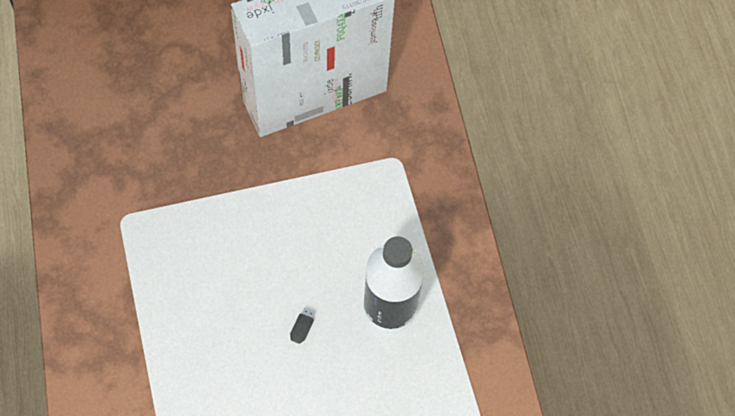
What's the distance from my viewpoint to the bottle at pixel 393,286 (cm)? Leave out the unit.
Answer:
124
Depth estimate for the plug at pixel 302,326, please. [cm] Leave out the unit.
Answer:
134
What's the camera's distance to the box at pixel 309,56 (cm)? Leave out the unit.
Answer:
134
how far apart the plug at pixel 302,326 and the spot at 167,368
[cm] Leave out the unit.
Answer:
16
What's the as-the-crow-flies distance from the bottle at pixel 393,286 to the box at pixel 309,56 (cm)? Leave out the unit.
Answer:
29
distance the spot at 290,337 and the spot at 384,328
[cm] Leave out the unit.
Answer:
11
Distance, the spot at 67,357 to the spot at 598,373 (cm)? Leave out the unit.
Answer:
114
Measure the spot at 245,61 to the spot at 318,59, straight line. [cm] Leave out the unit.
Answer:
8
